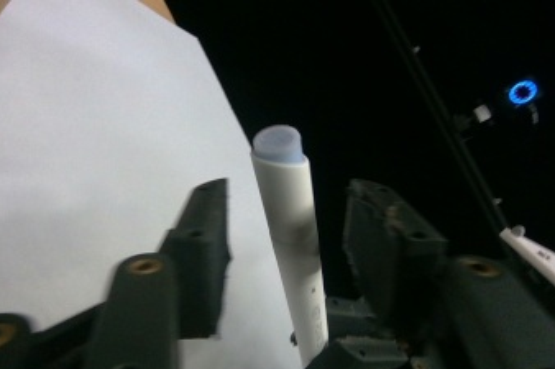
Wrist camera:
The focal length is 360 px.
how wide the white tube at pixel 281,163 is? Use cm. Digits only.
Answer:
1.1
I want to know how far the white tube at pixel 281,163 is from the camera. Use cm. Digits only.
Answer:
7.8
